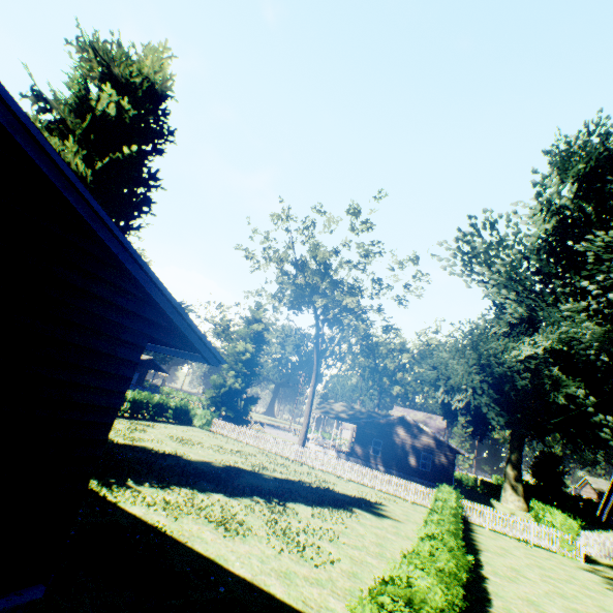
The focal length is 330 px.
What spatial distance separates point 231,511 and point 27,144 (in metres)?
12.8

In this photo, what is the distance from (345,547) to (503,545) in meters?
13.3

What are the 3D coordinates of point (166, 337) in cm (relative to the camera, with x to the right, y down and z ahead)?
(-238, 54, 560)

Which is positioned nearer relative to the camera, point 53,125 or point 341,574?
point 341,574

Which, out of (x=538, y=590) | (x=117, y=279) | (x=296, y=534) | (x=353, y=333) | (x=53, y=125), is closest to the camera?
(x=117, y=279)

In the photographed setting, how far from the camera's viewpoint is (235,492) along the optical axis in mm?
14582

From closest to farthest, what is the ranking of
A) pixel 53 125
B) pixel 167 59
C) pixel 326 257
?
1. pixel 53 125
2. pixel 167 59
3. pixel 326 257

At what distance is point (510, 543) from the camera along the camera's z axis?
65.2 ft

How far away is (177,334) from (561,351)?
36.2 m

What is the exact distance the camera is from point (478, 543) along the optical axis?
695 inches

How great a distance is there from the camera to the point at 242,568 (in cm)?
826

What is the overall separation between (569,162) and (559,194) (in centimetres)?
198

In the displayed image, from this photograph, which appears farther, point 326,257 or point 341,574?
point 326,257

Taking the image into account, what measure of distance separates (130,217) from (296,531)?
619 inches

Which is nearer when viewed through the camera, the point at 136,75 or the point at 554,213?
the point at 554,213

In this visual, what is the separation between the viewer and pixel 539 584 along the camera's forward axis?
44.4 feet

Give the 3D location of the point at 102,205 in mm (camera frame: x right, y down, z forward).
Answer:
(-9372, -4622, 15200)

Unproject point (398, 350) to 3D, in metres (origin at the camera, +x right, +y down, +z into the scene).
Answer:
(15.88, 7.82, 57.30)

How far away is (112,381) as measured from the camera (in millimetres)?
4794

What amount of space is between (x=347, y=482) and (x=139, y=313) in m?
25.3

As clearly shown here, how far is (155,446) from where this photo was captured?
768 inches

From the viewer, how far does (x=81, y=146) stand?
52.5ft

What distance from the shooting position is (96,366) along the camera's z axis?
4571 mm
